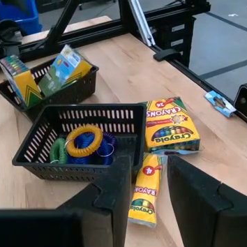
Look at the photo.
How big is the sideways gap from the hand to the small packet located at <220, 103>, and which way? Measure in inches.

5.6 inches to the right

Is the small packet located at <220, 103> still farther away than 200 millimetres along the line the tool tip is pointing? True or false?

true

